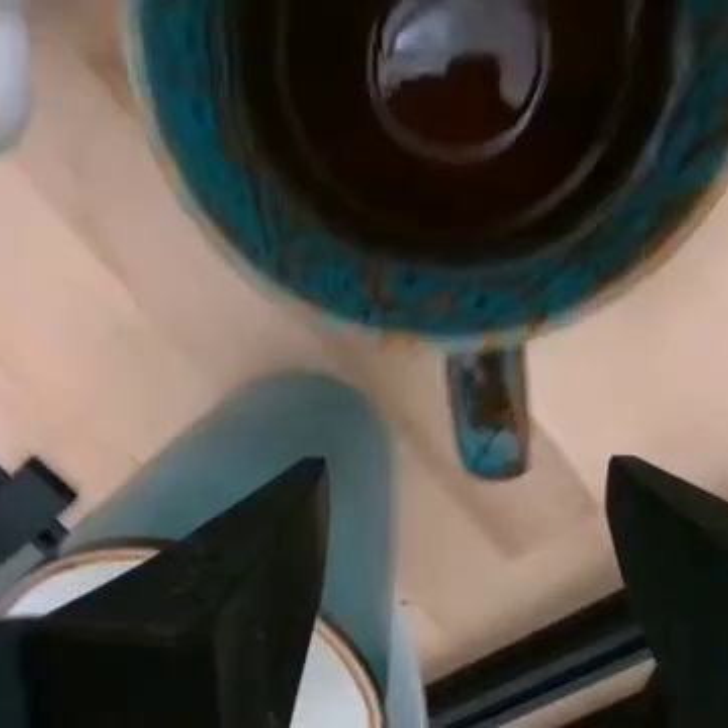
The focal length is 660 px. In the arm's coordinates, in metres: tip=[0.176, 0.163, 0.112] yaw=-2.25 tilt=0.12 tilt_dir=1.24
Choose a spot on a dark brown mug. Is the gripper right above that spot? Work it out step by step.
Dark brown mug: at (449, 150)
Where the gripper would land: (487, 276)
Error right in the picture ≈ -0.014 m
Error up in the picture ≈ 0.041 m
Picture right, in the arm's axes = (cos(yaw), sin(yaw)) = (cos(-2.25), sin(-2.25)) = (-0.628, -0.778)
Picture up, in the arm's axes = (-sin(yaw), cos(yaw)) = (0.778, -0.628)
Move = error right × picture right + error up × picture up = -0.014 × (-0.628, -0.778) + 0.041 × (0.778, -0.628) = (0.041, -0.015) m
Goal = tip + move = (0.176, 0.163) + (0.041, -0.015) = (0.217, 0.148) m
Length of the move = √(0.041² + (-0.015)²) = 0.044 m
Lined up (within 0.02 m)? 0.044 ≥ 0.02, so no
